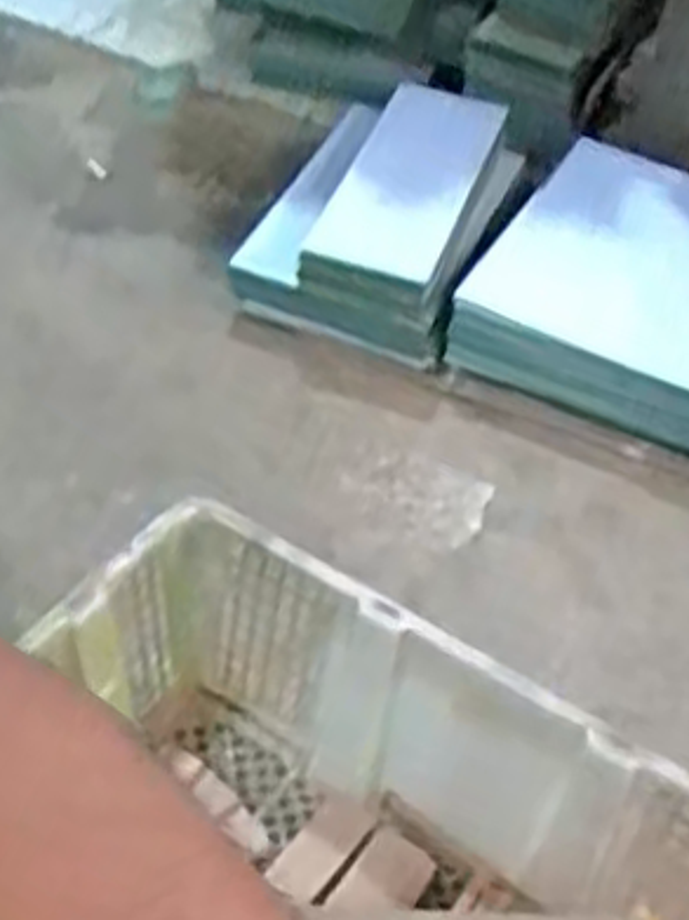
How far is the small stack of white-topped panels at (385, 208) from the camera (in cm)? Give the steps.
Opposite edges: (407, 82), (330, 336)
Physical size ≈ 25.9 cm
Size in pixels = √((407 - 330)² + (336 - 82)²) = 265 px
Focal length ≈ 1340 px
Distance = focal length × physical size / size in pixels = 1340 × 25.9 / 265 = 131.0 cm
